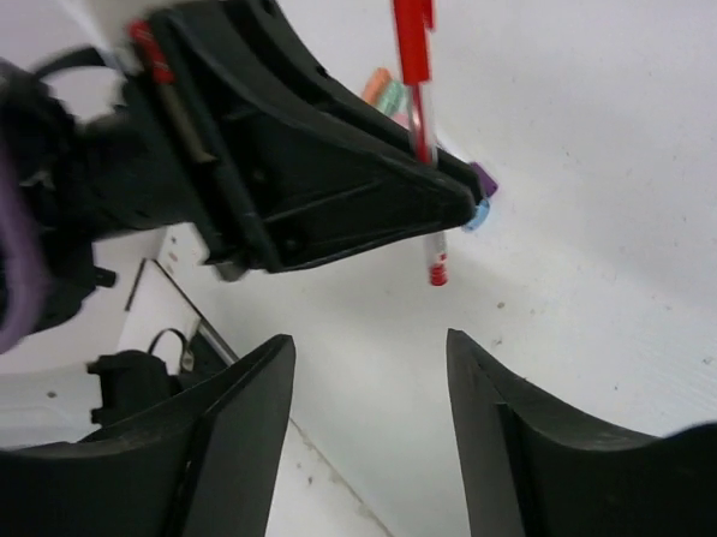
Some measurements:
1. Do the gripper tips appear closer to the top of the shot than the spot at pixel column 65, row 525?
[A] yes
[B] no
[A] yes
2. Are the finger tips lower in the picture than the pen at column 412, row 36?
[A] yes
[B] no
[A] yes
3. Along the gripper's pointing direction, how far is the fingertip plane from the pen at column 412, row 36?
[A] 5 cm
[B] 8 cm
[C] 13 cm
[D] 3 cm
[B] 8 cm
